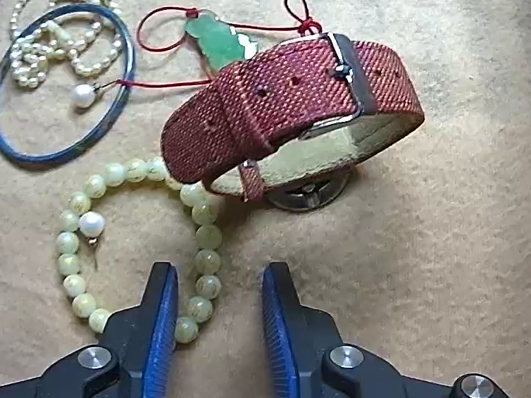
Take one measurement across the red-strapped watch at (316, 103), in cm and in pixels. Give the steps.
True span ≈ 6.1 cm
Endpoints: (164, 159), (406, 71)
Span in the image = √((406 - 164)² + (159 - 71)²) = 258 px
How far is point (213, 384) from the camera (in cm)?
11.9
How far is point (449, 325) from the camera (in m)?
0.107
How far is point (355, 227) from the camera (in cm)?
12.3
